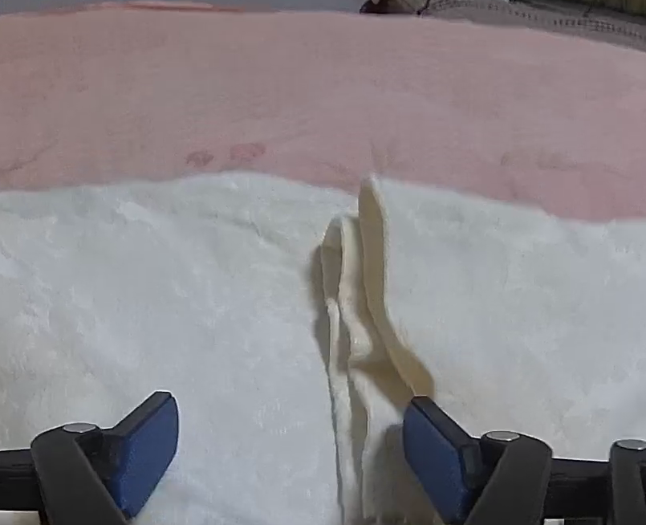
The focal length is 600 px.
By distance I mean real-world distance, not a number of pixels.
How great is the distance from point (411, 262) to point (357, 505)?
0.286ft

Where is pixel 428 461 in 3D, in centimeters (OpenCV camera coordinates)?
(2.3, 4.2, 12.1)

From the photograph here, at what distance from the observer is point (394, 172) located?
33.2cm

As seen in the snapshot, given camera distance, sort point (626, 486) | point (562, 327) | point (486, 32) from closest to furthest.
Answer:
point (626, 486) < point (562, 327) < point (486, 32)

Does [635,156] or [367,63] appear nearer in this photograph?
[635,156]

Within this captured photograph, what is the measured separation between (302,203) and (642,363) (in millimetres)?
148

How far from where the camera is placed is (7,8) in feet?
4.113

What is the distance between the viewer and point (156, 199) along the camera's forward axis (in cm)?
23.4

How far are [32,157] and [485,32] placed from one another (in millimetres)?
562

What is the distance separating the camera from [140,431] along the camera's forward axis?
0.371 ft

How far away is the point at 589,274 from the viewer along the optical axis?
0.711 ft

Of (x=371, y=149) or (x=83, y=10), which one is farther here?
(x=83, y=10)

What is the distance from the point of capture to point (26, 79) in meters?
0.407

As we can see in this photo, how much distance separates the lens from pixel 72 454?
8.8 cm

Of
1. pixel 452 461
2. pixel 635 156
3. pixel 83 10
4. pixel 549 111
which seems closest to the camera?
pixel 452 461

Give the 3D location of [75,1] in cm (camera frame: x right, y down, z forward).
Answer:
(-59.9, -64.0, 127.5)

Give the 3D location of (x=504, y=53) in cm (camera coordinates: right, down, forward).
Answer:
(19.7, -22.5, 59.9)

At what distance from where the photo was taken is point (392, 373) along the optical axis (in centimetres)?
18.5

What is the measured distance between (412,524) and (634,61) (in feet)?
2.359

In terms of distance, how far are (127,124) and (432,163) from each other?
0.189m

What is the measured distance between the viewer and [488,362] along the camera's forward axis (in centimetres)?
18.7

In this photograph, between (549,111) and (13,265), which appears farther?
(549,111)

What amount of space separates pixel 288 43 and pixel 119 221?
1.225 feet
